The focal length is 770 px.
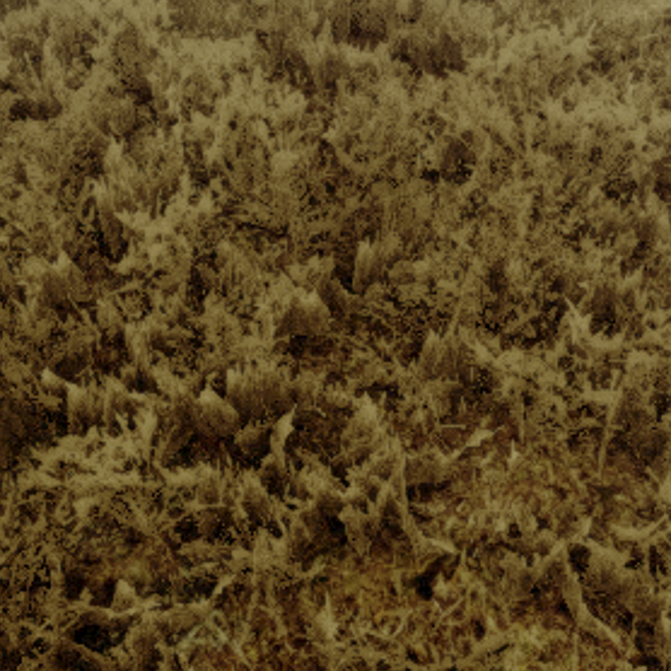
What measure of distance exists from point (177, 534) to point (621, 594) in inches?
60.4

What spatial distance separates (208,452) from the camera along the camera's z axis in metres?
3.25

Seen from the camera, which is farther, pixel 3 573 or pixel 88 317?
pixel 88 317

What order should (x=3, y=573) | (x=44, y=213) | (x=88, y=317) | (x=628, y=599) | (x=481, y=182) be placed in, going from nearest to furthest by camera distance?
(x=3, y=573)
(x=628, y=599)
(x=88, y=317)
(x=44, y=213)
(x=481, y=182)

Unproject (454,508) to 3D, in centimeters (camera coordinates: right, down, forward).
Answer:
(43, 62, 313)

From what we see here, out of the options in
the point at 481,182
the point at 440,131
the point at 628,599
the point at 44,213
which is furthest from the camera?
the point at 440,131

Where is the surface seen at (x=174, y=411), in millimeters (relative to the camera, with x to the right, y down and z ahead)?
(-639, 283, 3073)

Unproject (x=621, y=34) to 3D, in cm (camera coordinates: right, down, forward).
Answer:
(160, -171, 433)

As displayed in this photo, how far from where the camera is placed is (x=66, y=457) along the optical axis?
9.37ft

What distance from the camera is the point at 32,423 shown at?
3.16 meters

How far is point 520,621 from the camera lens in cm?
291

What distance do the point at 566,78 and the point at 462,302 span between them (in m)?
2.05

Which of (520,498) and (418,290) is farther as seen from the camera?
(418,290)

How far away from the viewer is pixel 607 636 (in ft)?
9.21

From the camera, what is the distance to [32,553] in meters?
2.98

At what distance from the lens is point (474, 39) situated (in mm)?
4493

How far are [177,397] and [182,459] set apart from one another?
1.06 feet

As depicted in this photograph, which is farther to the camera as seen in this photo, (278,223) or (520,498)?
(278,223)

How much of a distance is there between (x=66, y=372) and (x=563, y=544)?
6.81ft

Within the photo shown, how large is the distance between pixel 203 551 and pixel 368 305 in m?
1.26

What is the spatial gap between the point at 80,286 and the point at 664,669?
274cm

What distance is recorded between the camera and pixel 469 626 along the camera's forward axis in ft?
9.51

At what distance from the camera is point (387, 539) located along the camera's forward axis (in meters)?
3.06
